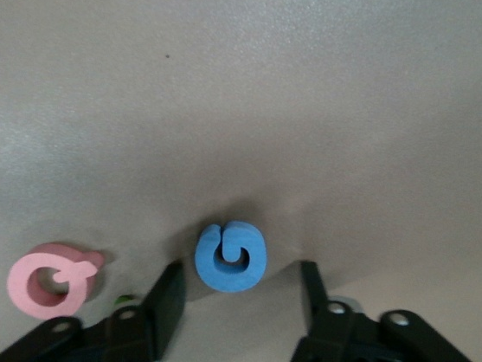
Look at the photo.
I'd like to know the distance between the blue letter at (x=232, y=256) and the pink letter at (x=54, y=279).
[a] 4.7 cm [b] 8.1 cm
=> [b]
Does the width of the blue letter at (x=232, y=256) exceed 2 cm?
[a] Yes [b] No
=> [a]
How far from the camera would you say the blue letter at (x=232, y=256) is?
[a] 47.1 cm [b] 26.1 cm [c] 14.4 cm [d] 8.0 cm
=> [c]
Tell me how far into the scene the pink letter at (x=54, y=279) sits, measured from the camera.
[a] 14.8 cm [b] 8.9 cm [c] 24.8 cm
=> [a]
